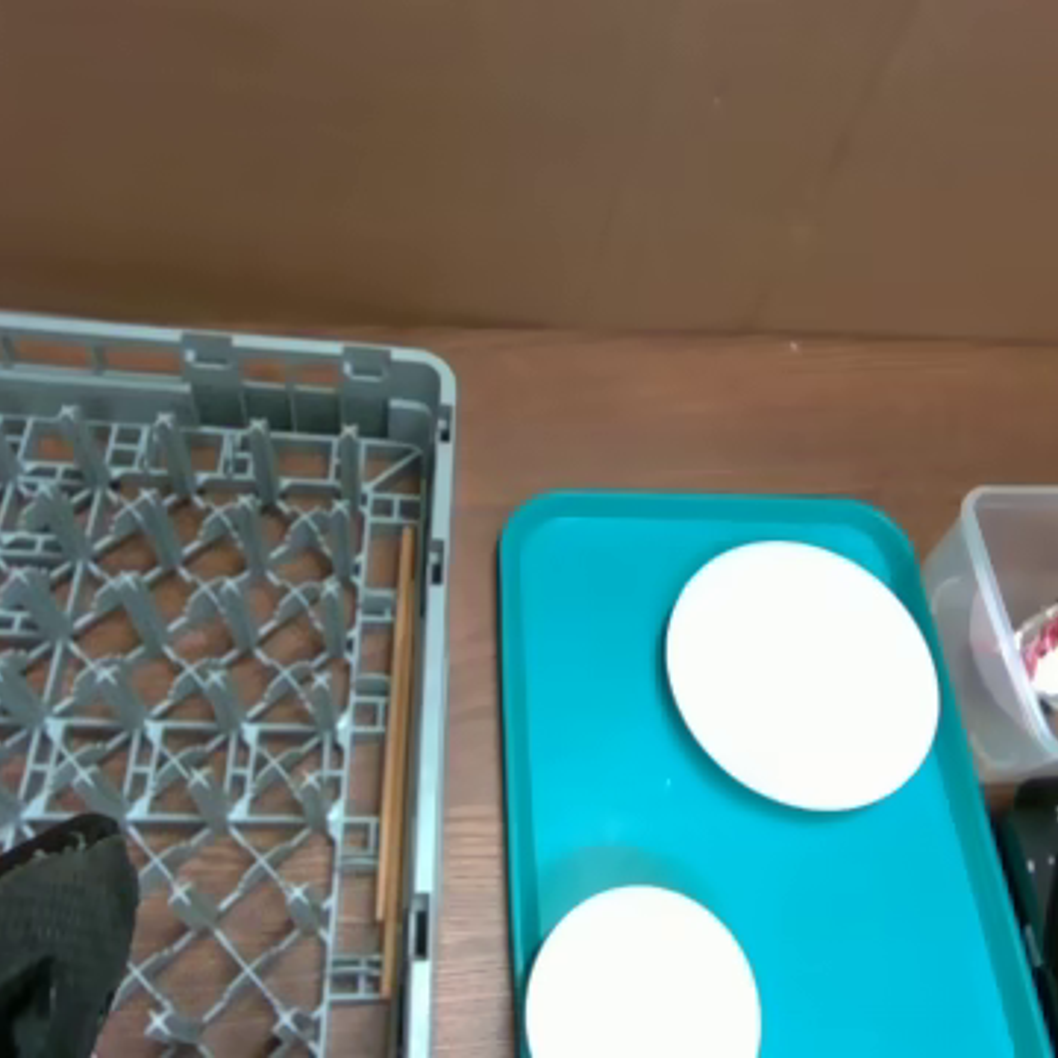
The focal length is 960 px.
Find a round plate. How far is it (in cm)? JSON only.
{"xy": [803, 671], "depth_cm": 63.7}
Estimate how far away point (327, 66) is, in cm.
53.7
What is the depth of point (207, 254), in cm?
65.0
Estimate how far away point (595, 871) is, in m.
0.553
